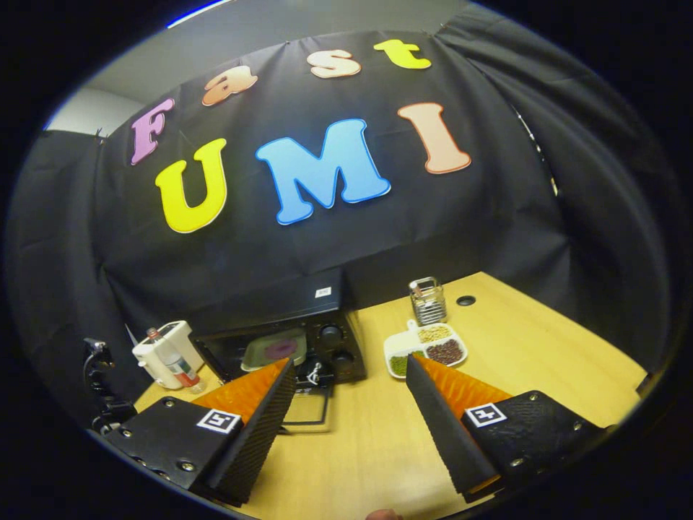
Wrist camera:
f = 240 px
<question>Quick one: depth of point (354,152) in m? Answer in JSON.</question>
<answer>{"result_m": 0.620}</answer>
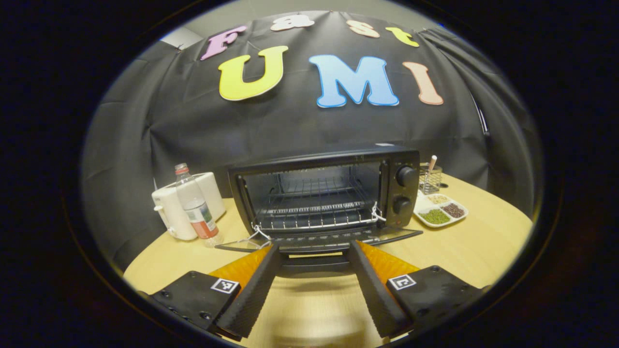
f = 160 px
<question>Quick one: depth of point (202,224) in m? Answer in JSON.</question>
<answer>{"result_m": 0.288}</answer>
